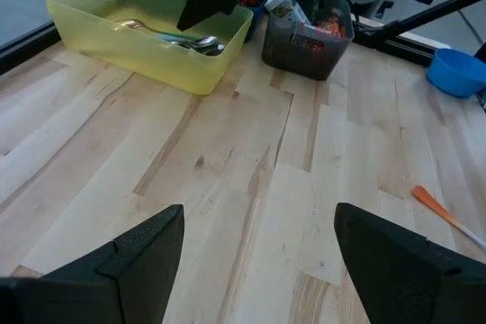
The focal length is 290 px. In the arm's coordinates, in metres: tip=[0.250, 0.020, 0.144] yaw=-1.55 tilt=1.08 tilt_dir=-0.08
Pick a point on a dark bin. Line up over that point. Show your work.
Dark bin: pixel (307, 54)
Spot straight below the gripper: (209, 321)
Offset right in the picture ≈ 0.130 m
Offset up in the picture ≈ 0.389 m
Picture right, in the arm's axes = (cos(yaw), sin(yaw)) = (cos(-1.55), sin(-1.55)) = (0.021, -1.000)
Picture up, in the arm's axes = (-sin(yaw), cos(yaw)) = (1.000, 0.021)
Move = offset right · picture right + offset up · picture up = 0.130 · (0.021, -1.000) + 0.389 · (1.000, 0.021) = (0.392, -0.122) m
Target = tip + move = (0.250, 0.020) + (0.392, -0.122) = (0.642, -0.102) m
Distance to move = √(0.392² + (-0.122)²) = 0.411 m
Lined up already (within 0.02 m)? 0.411 ≥ 0.02, so no
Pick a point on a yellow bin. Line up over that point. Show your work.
Yellow bin: pixel (129, 48)
Spot straight below the gripper: (209, 321)
Offset right in the picture ≈ -0.134 m
Offset up in the picture ≈ 0.314 m
Picture right, in the arm's axes = (cos(yaw), sin(yaw)) = (cos(-1.55), sin(-1.55)) = (0.021, -1.000)
Picture up, in the arm's axes = (-sin(yaw), cos(yaw)) = (1.000, 0.021)
Move = offset right · picture right + offset up · picture up = -0.134 · (0.021, -1.000) + 0.314 · (1.000, 0.021) = (0.311, 0.141) m
Target = tip + move = (0.250, 0.020) + (0.311, 0.141) = (0.561, 0.161) m
Distance to move = √(0.311² + 0.141²) = 0.341 m
Lined up already (within 0.02 m)? 0.341 ≥ 0.02, so no
